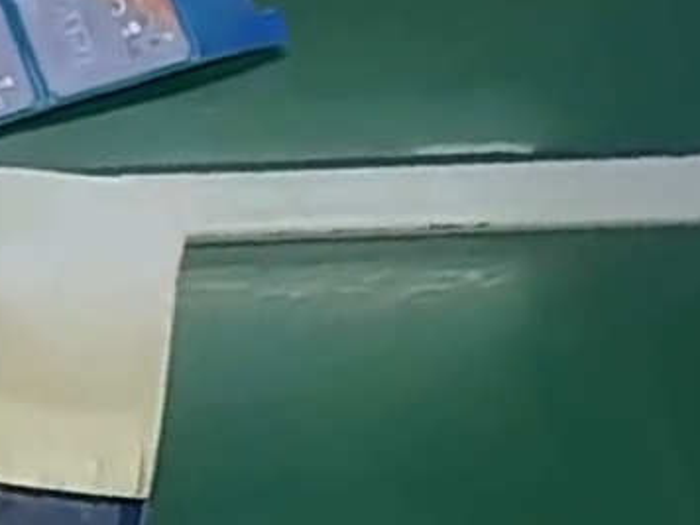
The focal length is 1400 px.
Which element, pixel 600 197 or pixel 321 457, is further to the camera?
pixel 600 197

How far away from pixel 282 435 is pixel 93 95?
0.668ft

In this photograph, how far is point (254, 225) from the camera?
0.717 meters

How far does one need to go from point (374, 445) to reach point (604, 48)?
0.436 meters

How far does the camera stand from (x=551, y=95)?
3.476ft

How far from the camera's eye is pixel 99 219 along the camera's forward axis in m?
0.675

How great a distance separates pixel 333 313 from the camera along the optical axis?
2.324ft

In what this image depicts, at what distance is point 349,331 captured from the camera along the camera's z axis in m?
0.708

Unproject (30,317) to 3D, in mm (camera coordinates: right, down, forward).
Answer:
(-151, 26, 652)

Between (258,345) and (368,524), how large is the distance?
102mm

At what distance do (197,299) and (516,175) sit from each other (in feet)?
0.614

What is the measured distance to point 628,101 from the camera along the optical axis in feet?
3.423

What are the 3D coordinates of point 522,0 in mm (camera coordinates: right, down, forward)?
(117, -185, 1030)

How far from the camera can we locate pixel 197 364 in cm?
70.4

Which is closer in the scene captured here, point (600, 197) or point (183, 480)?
point (183, 480)

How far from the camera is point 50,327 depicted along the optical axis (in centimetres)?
65.5

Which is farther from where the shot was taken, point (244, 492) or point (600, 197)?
point (600, 197)

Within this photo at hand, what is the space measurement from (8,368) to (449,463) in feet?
0.724

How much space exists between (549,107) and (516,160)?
0.305 metres

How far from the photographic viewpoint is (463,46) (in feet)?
3.469

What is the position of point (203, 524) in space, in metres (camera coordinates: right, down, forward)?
(-0.073, 0.131, 0.703)
